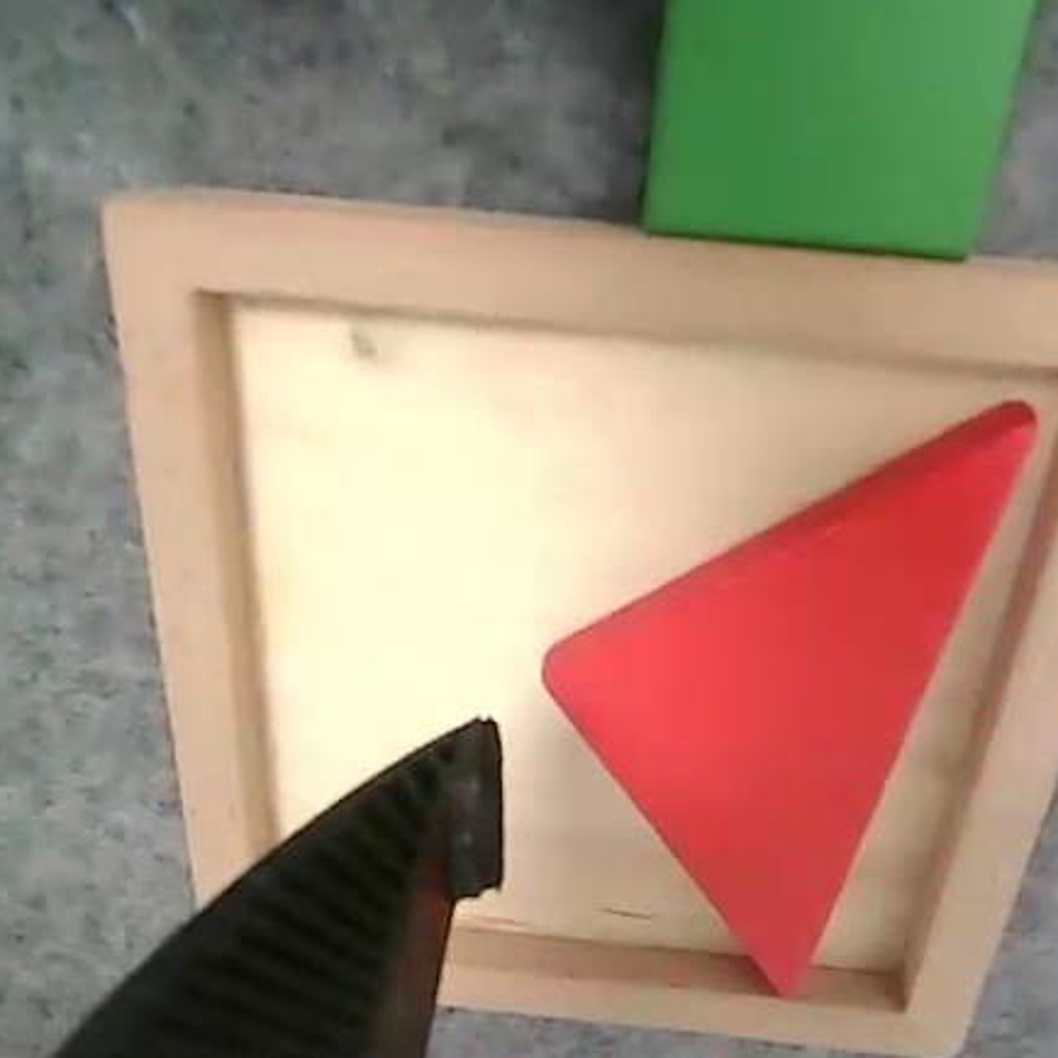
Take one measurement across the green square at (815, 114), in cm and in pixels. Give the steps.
Real size ≈ 3.6 cm
Endpoints: (653, 101), (1003, 131)
Size in the image = sqrt((1003 - 653)^2 + (131 - 101)^2) = 351 px
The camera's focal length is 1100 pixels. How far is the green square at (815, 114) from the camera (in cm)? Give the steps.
Distance = focal length * real size / size in the image = 1100 * 3.6 / 351 = 11.3 cm
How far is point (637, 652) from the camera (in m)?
0.143
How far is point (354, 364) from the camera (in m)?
0.134
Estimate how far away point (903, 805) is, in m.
0.160
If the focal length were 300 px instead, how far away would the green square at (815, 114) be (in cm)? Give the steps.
Distance = focal length * real size / size in the image = 300 * 3.6 / 351 = 3.1 cm
